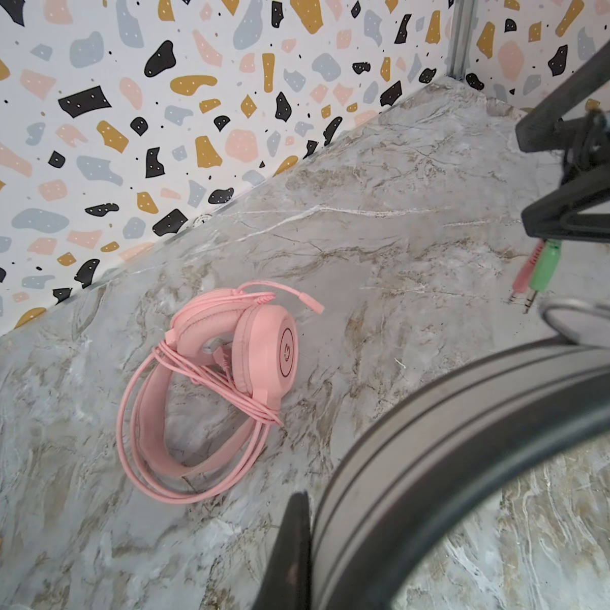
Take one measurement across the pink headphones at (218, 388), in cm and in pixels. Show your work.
Real size: about 16.1 cm
Edges: (156, 346), (272, 425)
Size in the image = sqrt((272 - 156)^2 + (425 - 346)^2) = 140 px
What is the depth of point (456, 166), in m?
0.570
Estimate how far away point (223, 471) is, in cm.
37.9
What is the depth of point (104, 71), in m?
0.425
